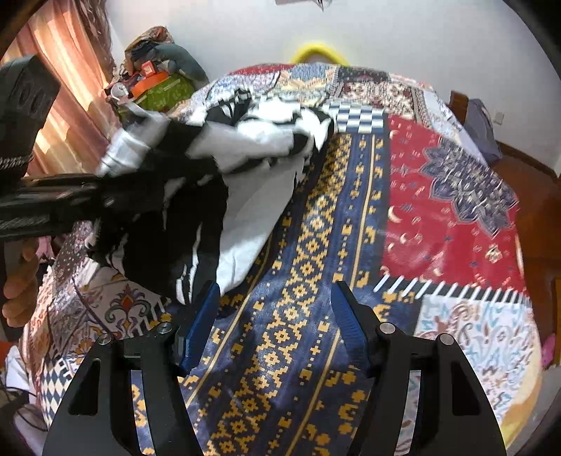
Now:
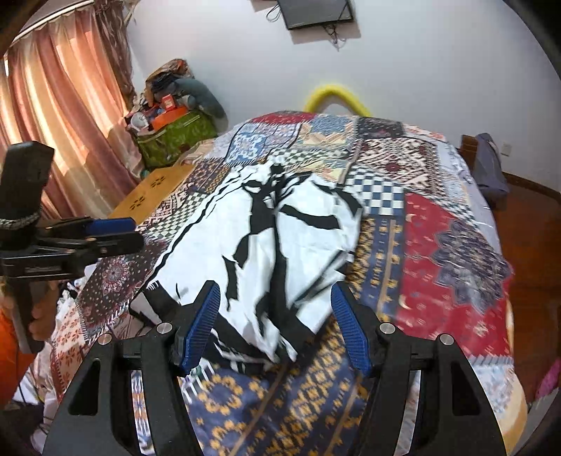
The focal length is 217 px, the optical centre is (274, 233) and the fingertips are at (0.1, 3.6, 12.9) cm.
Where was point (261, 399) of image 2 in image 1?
[215, 343]
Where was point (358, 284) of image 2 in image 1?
[334, 196]
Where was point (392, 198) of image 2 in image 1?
[371, 118]
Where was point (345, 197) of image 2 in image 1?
[315, 111]
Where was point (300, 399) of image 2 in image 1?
[265, 344]
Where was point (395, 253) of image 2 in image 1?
[377, 166]
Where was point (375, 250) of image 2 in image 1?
[354, 165]
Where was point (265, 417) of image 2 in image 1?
[219, 368]
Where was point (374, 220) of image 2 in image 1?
[352, 136]
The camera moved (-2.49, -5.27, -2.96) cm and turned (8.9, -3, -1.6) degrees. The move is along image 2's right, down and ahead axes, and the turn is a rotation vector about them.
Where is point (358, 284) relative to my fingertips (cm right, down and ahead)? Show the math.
In image 1: (334, 196)
Lens distortion: too large to triangulate
Depth by eye ≈ 20.0 cm
Right of the camera ≈ 8.4 cm
Down from the camera ≈ 5.1 cm
From the fingertips = (right, down, depth) − fingertips = (8.4, 5.1, 20.0) − (0.1, 3.6, 12.9) = (8.3, 1.5, 7.1) cm
Between the fingers? no
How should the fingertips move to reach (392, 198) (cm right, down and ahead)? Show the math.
In image 1: (371, 118)
Lens distortion: too large to triangulate
Depth by eye ≈ 25.7 cm
Right of the camera ≈ 15.8 cm
Down from the camera ≈ -4.7 cm
From the fingertips = (right, down, depth) − fingertips = (15.8, -4.7, 25.7) − (0.1, 3.6, 12.9) = (15.7, -8.3, 12.8) cm
Between the fingers? no
